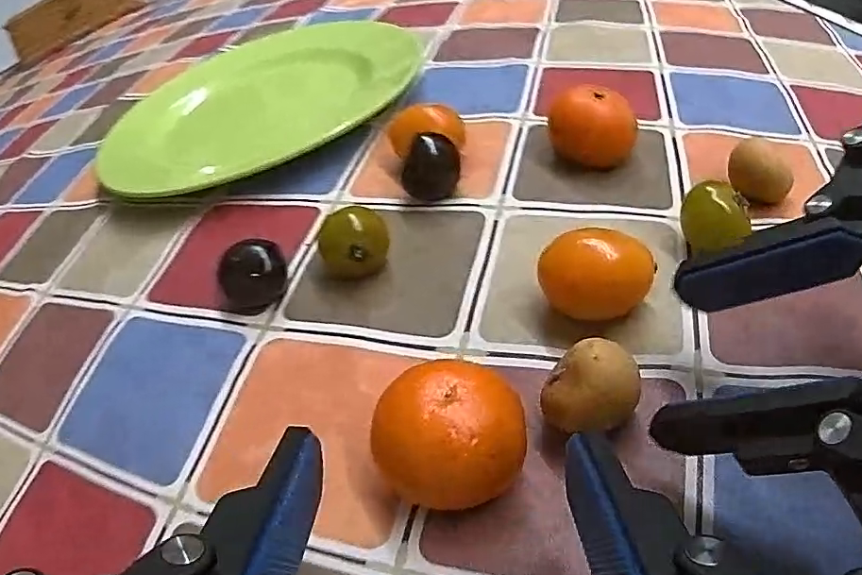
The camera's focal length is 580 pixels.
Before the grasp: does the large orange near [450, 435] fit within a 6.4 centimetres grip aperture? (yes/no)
Yes.
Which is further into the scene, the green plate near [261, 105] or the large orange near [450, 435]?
The green plate.
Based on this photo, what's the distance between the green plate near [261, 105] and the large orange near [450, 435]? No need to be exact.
29 centimetres.
